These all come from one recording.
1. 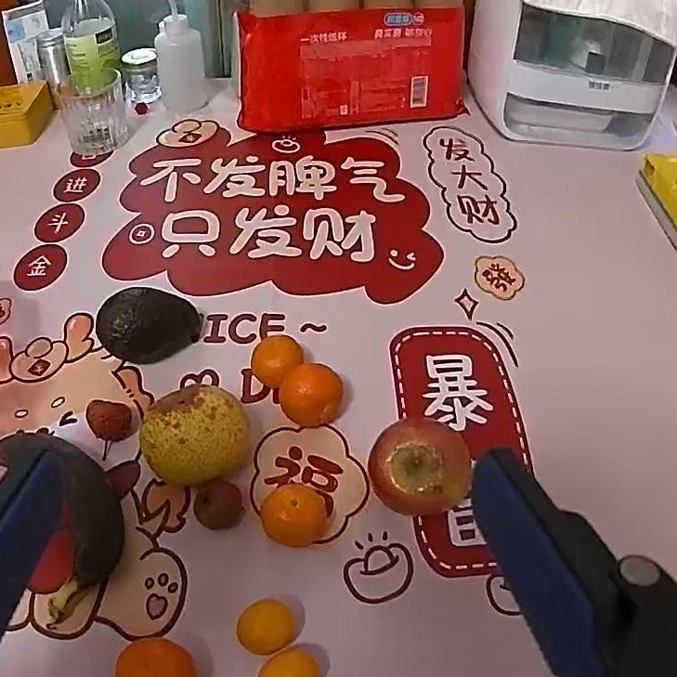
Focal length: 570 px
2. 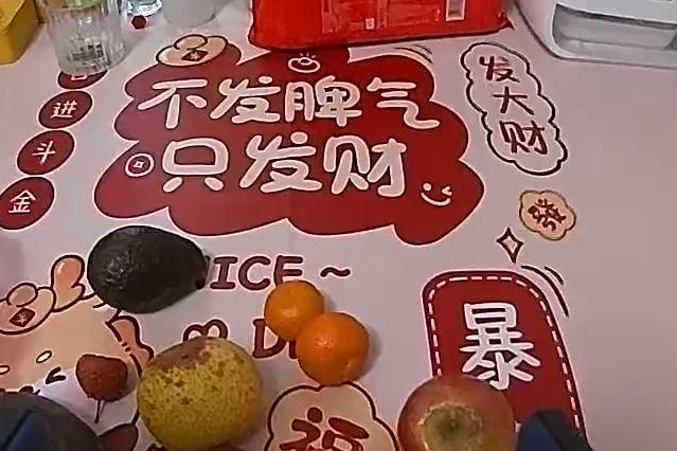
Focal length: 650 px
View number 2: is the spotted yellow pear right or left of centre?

left

